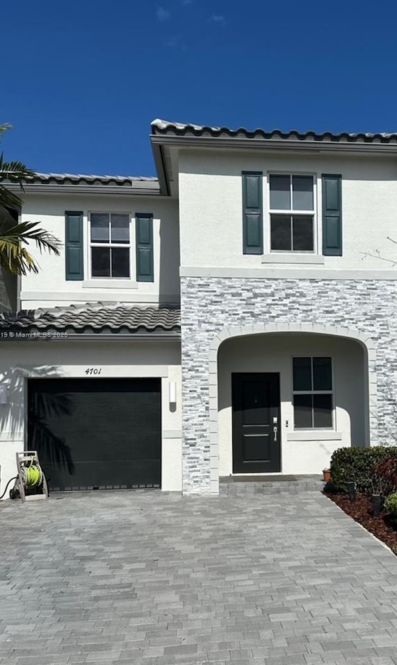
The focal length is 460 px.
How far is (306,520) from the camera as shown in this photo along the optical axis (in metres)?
7.71

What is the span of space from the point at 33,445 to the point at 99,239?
218 inches

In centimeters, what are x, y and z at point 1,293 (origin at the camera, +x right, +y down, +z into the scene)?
(-550, -110, 1284)

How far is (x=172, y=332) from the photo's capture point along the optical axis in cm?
961

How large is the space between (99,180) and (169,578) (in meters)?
9.59

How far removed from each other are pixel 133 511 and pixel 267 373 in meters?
4.39

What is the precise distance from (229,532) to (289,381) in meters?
4.41

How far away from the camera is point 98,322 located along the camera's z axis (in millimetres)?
9874

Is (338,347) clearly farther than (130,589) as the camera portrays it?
Yes

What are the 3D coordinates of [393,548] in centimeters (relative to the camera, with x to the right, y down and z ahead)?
(269, 298, 638)

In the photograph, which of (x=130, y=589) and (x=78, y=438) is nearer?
(x=130, y=589)

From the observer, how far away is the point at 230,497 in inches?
364

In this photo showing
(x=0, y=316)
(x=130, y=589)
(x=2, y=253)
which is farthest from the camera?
(x=0, y=316)

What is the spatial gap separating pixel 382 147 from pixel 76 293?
797 cm

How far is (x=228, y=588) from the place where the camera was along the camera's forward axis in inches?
209

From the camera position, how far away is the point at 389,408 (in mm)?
9948

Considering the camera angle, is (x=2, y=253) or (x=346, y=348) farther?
(x=346, y=348)

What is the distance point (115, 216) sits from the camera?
12.3 metres

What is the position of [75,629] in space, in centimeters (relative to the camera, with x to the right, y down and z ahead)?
(-120, 289, 446)

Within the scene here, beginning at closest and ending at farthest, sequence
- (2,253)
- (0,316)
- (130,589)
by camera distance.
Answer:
(130,589), (2,253), (0,316)

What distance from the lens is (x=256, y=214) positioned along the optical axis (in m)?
9.79

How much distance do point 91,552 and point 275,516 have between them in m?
3.22

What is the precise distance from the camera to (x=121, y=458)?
9840 mm
